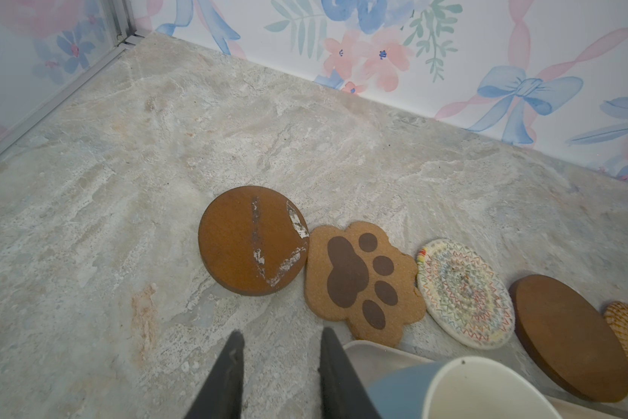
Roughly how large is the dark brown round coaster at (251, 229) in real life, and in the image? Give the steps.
Actual size ≈ 10.6 cm
Opposite edges: (198, 240), (308, 240)
Size in pixels = 308 − 198 = 110 px
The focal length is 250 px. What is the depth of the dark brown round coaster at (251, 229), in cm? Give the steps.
Depth = focal length × actual size ÷ size in pixels = 250 × 10.6 ÷ 110 = 24.1 cm
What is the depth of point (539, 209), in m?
0.37
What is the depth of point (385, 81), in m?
0.45
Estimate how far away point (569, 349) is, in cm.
24.5
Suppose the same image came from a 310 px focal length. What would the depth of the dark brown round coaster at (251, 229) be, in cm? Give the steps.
Depth = focal length × actual size ÷ size in pixels = 310 × 10.6 ÷ 110 = 29.9 cm
